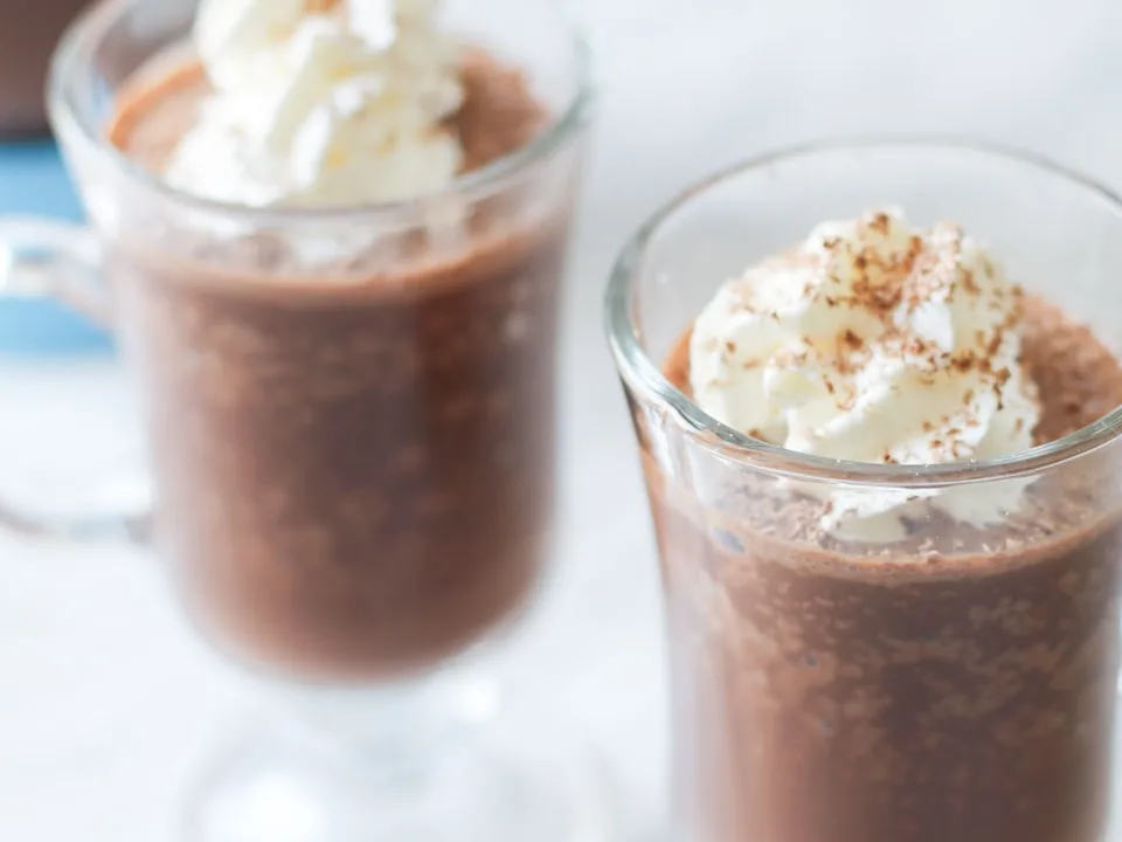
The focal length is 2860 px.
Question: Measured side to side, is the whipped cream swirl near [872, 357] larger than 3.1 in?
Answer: No.

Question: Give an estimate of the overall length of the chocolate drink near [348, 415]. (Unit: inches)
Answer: 3.6 in.

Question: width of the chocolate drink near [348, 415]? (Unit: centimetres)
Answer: 5.9 cm.

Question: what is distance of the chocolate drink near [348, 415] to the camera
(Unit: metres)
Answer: 0.409 m.

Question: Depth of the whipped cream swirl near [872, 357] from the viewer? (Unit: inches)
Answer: 14.2 in.

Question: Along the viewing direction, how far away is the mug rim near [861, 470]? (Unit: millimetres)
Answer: 338 mm.

